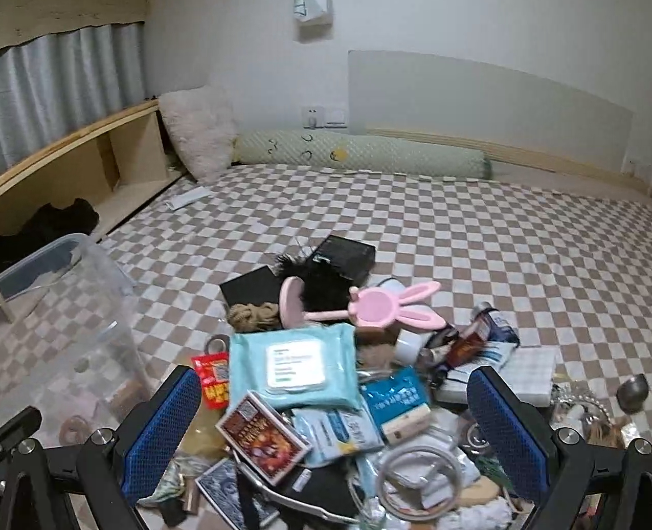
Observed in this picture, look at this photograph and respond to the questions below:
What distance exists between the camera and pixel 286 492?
24.0 centimetres

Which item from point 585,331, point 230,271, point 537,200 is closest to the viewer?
point 585,331

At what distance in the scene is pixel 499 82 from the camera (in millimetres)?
797

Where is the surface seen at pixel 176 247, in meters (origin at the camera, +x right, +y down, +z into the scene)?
(-0.335, -0.041, 0.652)

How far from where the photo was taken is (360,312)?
16.61 inches

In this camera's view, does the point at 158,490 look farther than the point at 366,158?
No

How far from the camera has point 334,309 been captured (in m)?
0.471

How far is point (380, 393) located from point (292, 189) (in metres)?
0.678

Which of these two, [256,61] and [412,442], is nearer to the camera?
[412,442]

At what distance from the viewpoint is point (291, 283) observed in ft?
1.439

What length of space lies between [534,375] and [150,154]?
1.103 m

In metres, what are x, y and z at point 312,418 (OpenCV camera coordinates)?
(-0.014, 0.155, 0.293)

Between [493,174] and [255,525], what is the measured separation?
1107mm

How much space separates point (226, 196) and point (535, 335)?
81.3cm

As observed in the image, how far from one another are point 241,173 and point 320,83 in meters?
0.410

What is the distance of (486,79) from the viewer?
80.8cm

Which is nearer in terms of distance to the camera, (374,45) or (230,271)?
(230,271)

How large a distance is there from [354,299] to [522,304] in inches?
12.11

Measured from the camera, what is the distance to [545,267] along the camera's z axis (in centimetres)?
54.7

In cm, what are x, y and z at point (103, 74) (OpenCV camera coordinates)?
(-79.3, -68.6, 75.9)

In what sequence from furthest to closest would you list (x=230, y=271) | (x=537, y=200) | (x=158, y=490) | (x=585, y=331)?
(x=537, y=200), (x=230, y=271), (x=585, y=331), (x=158, y=490)

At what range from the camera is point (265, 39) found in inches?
34.61

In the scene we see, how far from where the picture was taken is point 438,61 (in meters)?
0.817
